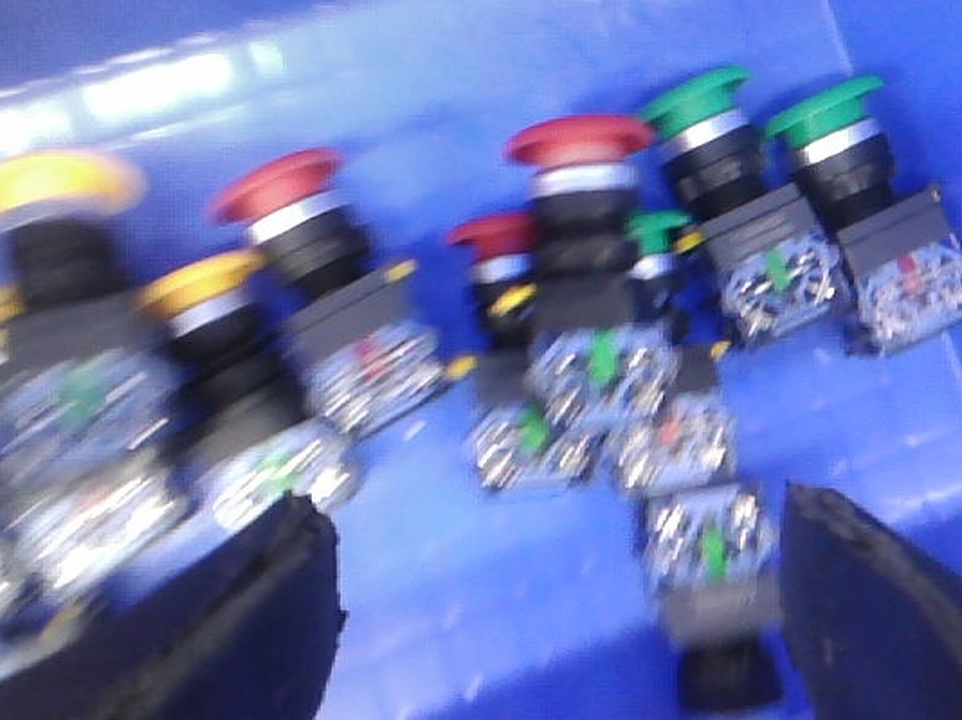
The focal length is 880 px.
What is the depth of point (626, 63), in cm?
28.0
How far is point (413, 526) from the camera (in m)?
0.265
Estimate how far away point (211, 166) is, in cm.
26.3
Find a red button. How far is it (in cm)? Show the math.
Location: (292, 177)
Edges: (211, 214), (341, 156)
Size in pixels = √((341 − 211)² + (214 − 156)²) = 142 px
Physical size ≈ 3.8 cm
Distance from the camera = focal length × physical size / size in pixels = 880 × 3.8 / 142 = 23.5 cm
